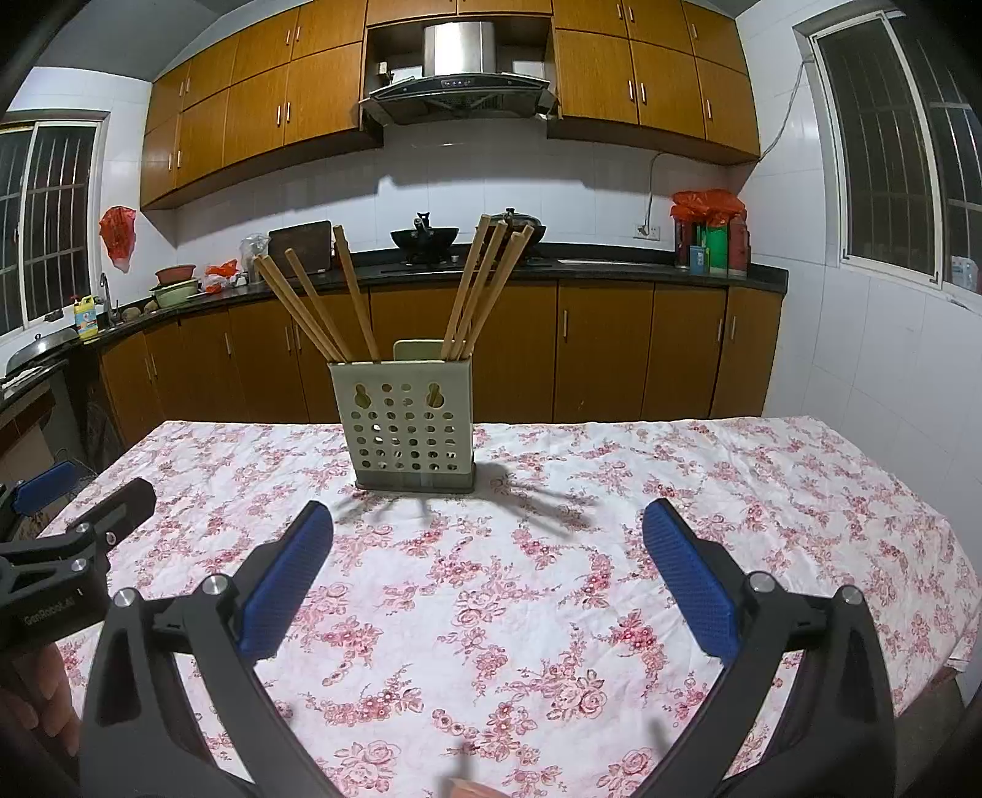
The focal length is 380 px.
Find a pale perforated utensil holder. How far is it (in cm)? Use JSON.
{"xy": [407, 417], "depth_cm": 34.9}
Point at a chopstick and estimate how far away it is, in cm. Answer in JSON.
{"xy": [448, 336], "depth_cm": 30.8}
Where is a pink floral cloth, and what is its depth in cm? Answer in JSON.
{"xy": [502, 635], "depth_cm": 22.5}
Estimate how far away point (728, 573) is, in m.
0.071
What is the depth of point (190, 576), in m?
0.238
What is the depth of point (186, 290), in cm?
169.8
